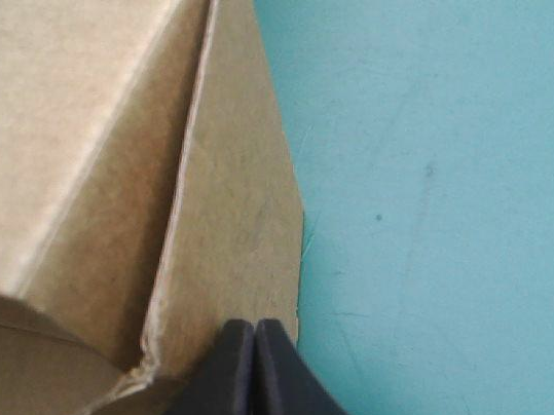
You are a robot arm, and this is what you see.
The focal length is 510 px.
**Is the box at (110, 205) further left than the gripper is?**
Yes.

